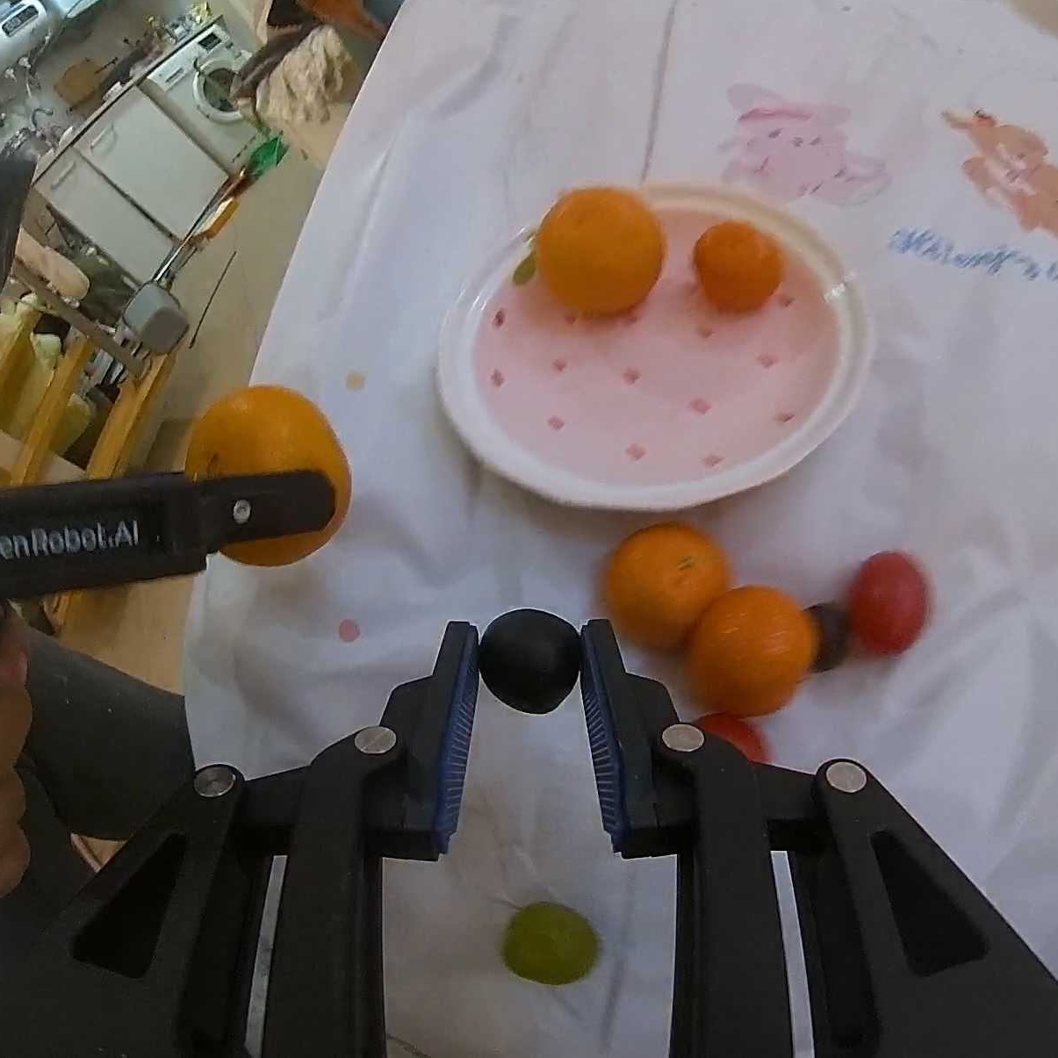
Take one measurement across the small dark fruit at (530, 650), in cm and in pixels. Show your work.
True size ≈ 2.3 cm
Endpoints: (516, 710), (541, 611)
Apparent size = √((541 − 516)² + (710 − 611)²) = 102 px
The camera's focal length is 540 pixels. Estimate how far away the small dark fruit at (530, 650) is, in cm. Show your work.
Depth = focal length × true size / apparent size = 540 × 2.3 / 102 = 12.2 cm
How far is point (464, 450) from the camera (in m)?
0.241
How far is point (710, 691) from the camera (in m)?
0.154
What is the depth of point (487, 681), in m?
0.116
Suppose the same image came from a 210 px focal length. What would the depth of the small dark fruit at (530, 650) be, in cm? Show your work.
Depth = focal length × true size / apparent size = 210 × 2.3 / 102 = 4.7 cm
